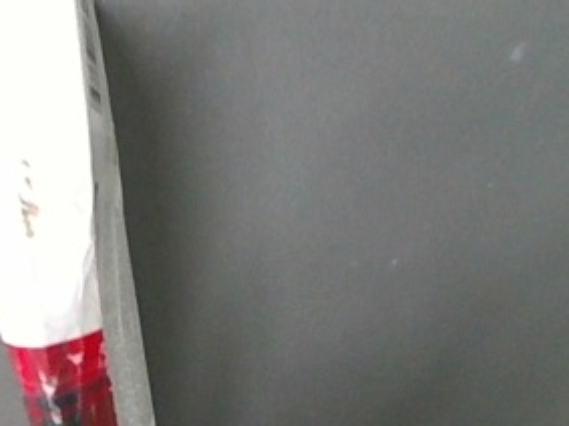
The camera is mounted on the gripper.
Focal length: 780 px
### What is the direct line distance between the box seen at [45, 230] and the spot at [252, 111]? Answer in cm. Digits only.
12.9

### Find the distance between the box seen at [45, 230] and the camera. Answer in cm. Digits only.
15.0

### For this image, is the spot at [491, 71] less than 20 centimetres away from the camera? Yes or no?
No.

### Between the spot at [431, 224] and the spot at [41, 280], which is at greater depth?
spot at [431, 224]

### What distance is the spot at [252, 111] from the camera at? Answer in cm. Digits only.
26.9

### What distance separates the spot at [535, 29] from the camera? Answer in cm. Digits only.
28.3

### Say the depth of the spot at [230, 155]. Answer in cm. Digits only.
26.8

